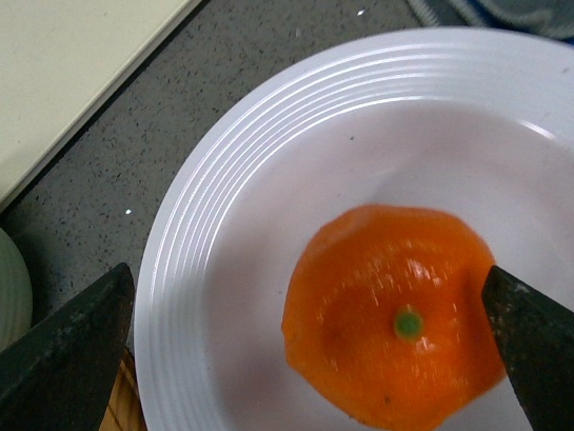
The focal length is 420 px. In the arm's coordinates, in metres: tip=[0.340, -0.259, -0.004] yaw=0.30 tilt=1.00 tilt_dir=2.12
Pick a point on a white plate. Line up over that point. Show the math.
White plate: at (193, 261)
Spot straight below the gripper: (324, 295)
Error right in the picture: about -0.067 m
Error up in the picture: about 0.028 m
Picture right, in the arm's axes = (cos(yaw), sin(yaw)) = (cos(0.30), sin(0.30)) = (0.955, 0.296)
Picture up, in the arm's axes = (-sin(yaw), cos(yaw)) = (-0.296, 0.955)
Move = error right * picture right + error up * picture up = -0.067 * (0.955, 0.296) + 0.028 * (-0.296, 0.955) = (-0.072, 0.007) m
Target = tip + move = (0.340, -0.259) + (-0.072, 0.007) = (0.268, -0.252) m
Distance to move = sqrt((-0.072)^2 + 0.007^2) = 0.072 m
Lined up before moving (within 0.02 m)? 0.072 >= 0.02, so no
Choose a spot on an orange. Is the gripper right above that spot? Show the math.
Orange: at (391, 317)
Spot straight below the gripper: (324, 295)
Error right in the picture: about 0.017 m
Error up in the picture: about -0.006 m
Picture right, in the arm's axes = (cos(yaw), sin(yaw)) = (cos(0.30), sin(0.30)) = (0.955, 0.296)
Picture up, in the arm's axes = (-sin(yaw), cos(yaw)) = (-0.296, 0.955)
Move = error right * picture right + error up * picture up = 0.017 * (0.955, 0.296) + (-0.006) * (-0.296, 0.955) = (0.018, -0.001) m
Target = tip + move = (0.340, -0.259) + (0.018, -0.001) = (0.358, -0.260) m
Distance to move = sqrt(0.018^2 + (-0.001)^2) = 0.018 m
Lined up (within 0.02 m)? 0.018 < 0.02, so yes
